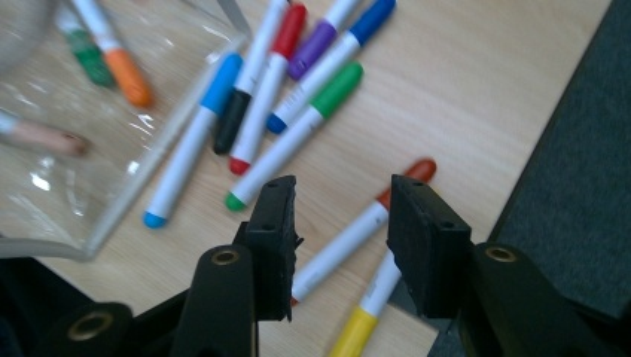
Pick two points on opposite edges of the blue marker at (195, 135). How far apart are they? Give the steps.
Actual size ≈ 13.5 cm
Endpoints: (150, 226), (237, 53)
Apparent size = √((237 - 150)² + (226 - 53)²) = 194 px
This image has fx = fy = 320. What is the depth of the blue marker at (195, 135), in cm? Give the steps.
Depth = focal length · actual size / apparent size = 320 · 13.5 / 194 = 22.3 cm
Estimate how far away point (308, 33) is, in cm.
24.9
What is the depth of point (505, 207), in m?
0.220
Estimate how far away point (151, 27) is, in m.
0.254
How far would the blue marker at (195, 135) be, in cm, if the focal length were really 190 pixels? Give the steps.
Depth = focal length · actual size / apparent size = 190 · 13.5 / 194 = 13.2 cm
